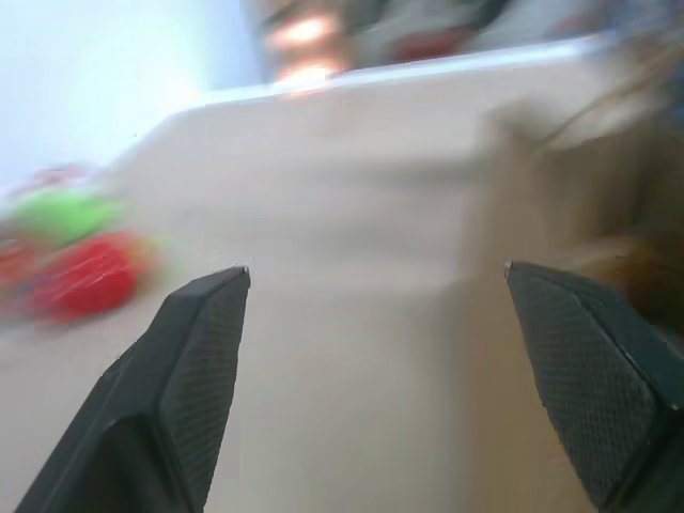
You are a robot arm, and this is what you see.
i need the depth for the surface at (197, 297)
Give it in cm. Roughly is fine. Approximately 8 cm.
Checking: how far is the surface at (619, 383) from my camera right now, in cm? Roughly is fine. Its depth is about 6 cm.
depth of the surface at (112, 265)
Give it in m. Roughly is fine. It's 0.40 m away.
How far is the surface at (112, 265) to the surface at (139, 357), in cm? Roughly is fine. Around 38 cm.
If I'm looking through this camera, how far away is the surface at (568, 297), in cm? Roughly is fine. That's 8 cm.
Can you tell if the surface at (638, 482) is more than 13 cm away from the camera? No
